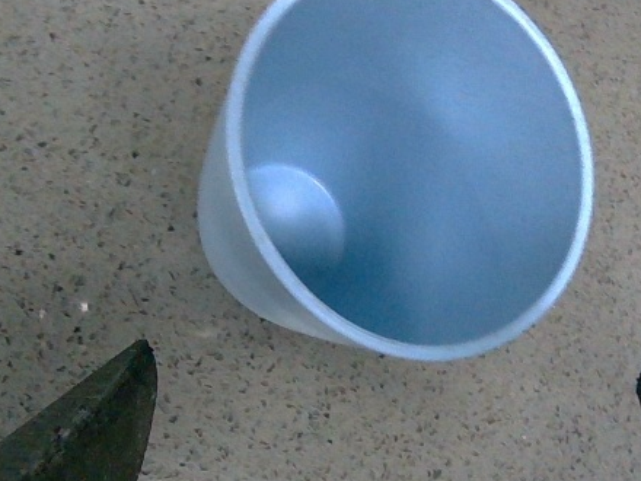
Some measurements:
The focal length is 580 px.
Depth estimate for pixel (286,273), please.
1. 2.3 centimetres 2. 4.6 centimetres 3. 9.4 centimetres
3
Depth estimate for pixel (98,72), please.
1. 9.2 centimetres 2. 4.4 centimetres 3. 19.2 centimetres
3
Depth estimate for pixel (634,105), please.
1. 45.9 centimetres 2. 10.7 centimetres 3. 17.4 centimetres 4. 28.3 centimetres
4
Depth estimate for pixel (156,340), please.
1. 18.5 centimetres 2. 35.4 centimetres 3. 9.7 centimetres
1
